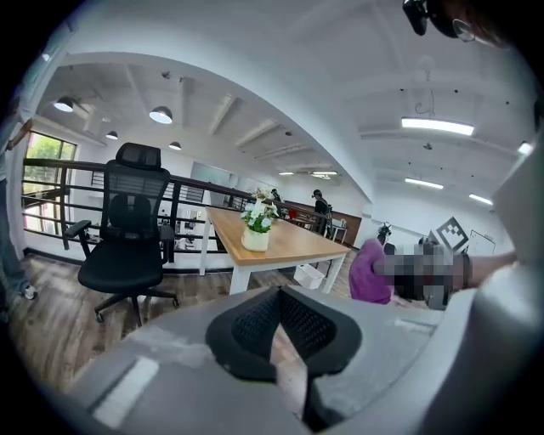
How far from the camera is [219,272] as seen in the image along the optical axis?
139.2 centimetres

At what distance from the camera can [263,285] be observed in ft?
4.642

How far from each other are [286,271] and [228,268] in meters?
0.856

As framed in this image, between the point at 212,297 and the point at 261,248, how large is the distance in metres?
0.940

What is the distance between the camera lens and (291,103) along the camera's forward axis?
141.0cm

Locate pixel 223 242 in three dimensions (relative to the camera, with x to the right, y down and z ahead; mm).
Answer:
(-224, 101, 540)

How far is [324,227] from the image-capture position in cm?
275.1

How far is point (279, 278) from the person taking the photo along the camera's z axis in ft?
5.369

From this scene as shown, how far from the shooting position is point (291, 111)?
1443mm

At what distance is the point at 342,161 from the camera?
2423 mm

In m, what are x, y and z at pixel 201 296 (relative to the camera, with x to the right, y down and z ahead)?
(-0.663, 0.697, 0.958)

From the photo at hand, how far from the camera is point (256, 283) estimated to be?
1405 mm

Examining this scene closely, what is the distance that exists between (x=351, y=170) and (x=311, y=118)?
1.728 metres

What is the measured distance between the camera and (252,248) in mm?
477

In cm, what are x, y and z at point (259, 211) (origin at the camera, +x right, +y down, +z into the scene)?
(-5.5, -2.8, 46.3)
